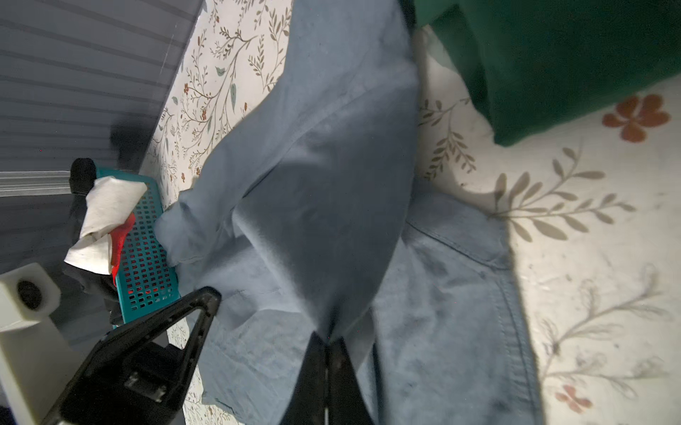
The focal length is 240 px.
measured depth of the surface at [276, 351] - 11.6 in.
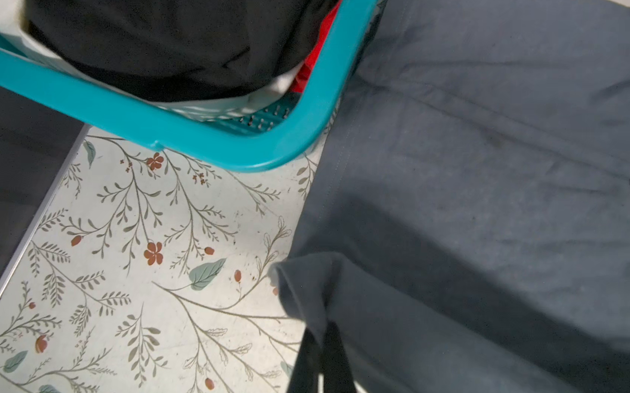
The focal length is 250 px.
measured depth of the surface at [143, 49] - 5.6 in.
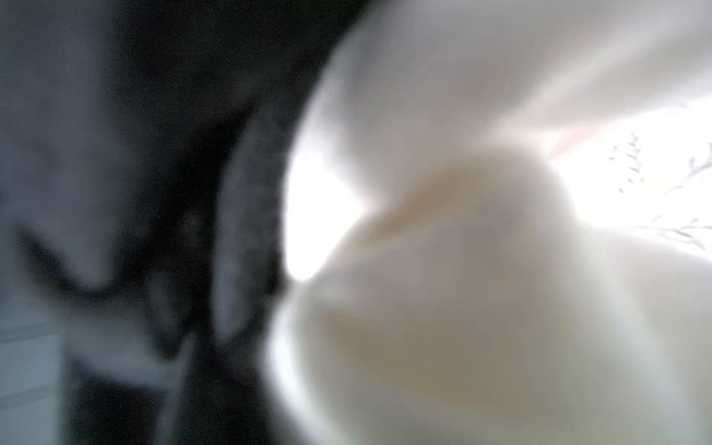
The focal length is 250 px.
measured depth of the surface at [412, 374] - 2.4 in.
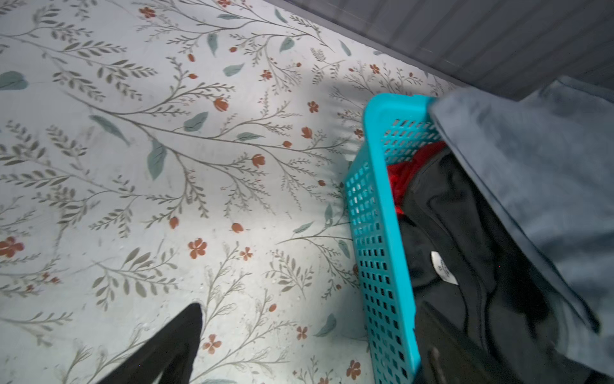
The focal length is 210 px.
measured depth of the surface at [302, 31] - 12.6 in.
